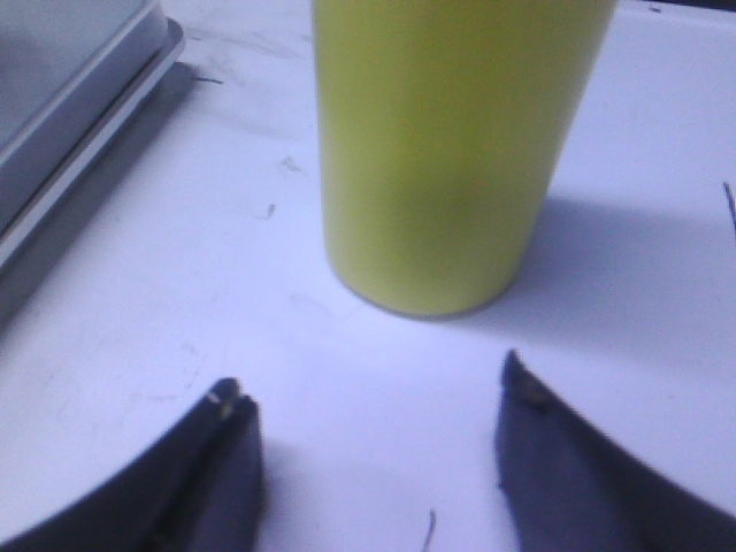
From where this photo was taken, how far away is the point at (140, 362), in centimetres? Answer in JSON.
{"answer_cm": 15.2}
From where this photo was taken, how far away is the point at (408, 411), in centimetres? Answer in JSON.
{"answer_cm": 14.4}
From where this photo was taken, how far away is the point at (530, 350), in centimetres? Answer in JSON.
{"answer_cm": 15.7}
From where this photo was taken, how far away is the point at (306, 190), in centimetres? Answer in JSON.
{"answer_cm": 20.0}
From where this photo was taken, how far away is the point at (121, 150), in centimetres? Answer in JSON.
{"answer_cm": 21.1}
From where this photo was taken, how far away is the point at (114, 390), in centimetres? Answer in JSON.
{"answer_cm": 14.6}
